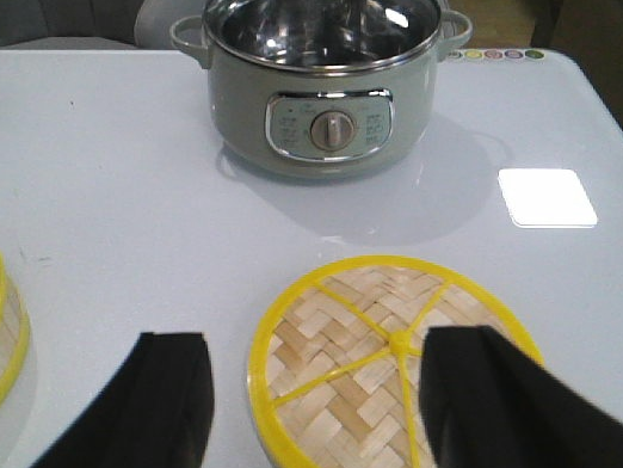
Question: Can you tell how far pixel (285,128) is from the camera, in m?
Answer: 0.543 m

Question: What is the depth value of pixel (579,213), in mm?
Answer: 592 mm

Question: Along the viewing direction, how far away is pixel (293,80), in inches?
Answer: 20.3 in

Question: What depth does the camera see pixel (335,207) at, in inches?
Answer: 23.4 in

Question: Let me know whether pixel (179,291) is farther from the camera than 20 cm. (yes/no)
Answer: yes

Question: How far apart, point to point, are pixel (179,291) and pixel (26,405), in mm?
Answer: 143 mm

